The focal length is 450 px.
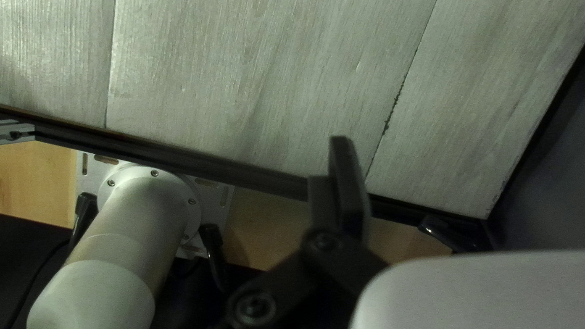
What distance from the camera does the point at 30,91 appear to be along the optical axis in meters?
0.498

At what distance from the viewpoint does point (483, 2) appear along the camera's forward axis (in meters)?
0.434

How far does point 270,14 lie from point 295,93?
0.283ft

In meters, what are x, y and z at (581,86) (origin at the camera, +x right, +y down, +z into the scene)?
(0.332, -0.089, 0.513)

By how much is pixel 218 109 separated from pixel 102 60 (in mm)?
130

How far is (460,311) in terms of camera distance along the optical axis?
0.075m

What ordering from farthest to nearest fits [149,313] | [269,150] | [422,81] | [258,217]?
1. [258,217]
2. [269,150]
3. [422,81]
4. [149,313]

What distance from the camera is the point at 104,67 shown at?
0.481 m

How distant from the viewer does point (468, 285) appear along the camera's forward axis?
0.079m

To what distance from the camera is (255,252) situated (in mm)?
603

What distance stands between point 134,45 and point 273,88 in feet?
0.495

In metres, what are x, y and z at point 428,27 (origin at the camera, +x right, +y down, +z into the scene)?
(0.137, -0.138, 0.447)

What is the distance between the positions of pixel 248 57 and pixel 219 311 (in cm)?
35.2

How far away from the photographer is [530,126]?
0.497 metres

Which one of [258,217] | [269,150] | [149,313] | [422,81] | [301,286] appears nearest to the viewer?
[301,286]

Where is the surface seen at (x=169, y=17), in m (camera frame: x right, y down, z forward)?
(-0.124, -0.148, 0.452)

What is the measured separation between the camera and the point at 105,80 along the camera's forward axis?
19.22 inches

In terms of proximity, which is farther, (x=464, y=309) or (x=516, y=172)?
(x=516, y=172)

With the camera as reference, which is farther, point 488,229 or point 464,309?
point 488,229

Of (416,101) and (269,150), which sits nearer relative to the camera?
(416,101)

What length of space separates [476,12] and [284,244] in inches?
13.93

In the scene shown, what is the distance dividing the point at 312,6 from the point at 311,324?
38.5cm

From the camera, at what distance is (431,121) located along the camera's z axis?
19.63 inches
